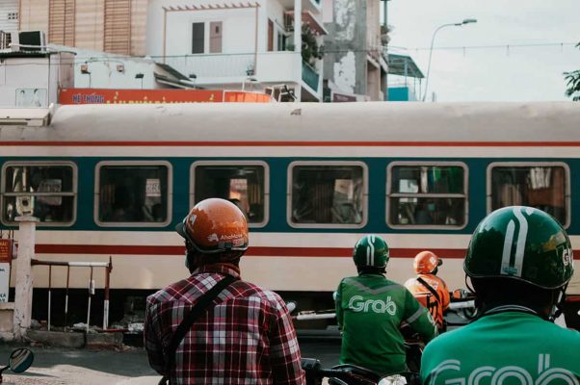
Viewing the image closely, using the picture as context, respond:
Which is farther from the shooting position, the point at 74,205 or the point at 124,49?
the point at 124,49

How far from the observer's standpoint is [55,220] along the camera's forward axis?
12.8m

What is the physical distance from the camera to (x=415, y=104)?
12438mm

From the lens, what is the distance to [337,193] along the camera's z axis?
12.3 metres

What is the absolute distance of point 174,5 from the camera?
31.1 metres

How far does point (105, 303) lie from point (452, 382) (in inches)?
388

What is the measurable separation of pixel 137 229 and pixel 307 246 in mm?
2443

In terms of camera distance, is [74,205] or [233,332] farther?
[74,205]

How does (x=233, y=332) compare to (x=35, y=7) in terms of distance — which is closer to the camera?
(x=233, y=332)

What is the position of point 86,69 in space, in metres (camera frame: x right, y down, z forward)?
(-6.21, -3.74, 27.02)

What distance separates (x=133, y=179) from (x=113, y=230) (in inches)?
30.7

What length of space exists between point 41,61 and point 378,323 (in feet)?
71.4

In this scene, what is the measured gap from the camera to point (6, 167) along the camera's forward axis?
507 inches

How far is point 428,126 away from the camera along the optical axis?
1217 cm

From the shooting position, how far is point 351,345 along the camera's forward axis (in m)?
5.56

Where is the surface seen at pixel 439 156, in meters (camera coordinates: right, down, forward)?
(2.04, -0.49, 12.08)

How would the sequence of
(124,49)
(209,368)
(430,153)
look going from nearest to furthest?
(209,368)
(430,153)
(124,49)

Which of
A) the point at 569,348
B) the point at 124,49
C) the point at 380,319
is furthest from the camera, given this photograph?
the point at 124,49

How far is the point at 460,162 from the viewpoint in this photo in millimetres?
12055

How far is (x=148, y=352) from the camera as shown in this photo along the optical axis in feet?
11.8

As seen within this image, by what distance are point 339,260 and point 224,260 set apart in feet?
28.2

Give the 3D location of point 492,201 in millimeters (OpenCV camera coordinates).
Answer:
(2762, 125, 12078)

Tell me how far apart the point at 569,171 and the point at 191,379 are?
9.54 metres
